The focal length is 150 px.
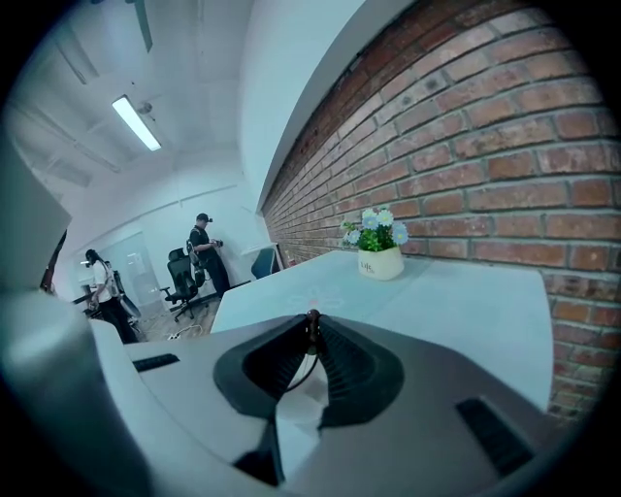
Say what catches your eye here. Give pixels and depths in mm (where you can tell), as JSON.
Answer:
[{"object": "table", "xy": [466, 300]}, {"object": "white flower pot", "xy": [380, 263], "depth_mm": 340}]

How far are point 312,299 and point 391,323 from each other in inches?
7.93

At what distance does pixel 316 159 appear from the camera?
0.70 m

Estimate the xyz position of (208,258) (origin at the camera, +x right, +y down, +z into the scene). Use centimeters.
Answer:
(-176.1, 21.8, 218.4)

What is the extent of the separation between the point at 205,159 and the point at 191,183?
0.60 meters

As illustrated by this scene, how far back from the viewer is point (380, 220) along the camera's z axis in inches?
11.36

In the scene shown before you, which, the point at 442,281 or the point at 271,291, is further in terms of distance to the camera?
the point at 271,291

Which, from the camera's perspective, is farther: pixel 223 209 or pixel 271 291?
pixel 223 209

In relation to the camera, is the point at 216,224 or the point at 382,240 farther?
the point at 216,224

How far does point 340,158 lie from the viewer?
553 millimetres

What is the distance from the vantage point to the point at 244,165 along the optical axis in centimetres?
233.8

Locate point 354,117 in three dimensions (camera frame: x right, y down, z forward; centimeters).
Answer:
(15.2, -45.3, 40.8)

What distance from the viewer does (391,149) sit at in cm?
35.3

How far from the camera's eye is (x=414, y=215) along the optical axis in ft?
1.20

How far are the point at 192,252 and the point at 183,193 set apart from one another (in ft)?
4.49

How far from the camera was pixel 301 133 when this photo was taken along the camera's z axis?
2.389 ft

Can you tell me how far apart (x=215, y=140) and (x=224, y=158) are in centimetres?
43.5

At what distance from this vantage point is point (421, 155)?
0.938 feet
